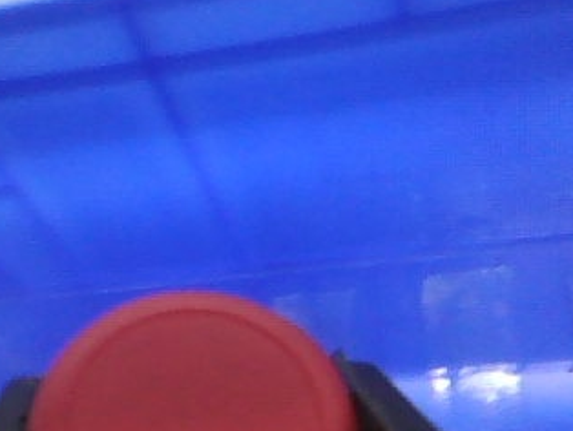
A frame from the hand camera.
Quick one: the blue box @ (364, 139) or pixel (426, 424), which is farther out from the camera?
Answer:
the blue box @ (364, 139)
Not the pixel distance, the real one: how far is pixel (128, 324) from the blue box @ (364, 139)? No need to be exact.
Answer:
18 cm
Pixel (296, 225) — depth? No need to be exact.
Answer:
31 cm
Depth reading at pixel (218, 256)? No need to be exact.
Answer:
33 cm
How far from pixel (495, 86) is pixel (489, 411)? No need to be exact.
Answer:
11 cm
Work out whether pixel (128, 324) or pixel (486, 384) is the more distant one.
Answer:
pixel (486, 384)
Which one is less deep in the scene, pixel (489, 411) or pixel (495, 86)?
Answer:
pixel (495, 86)
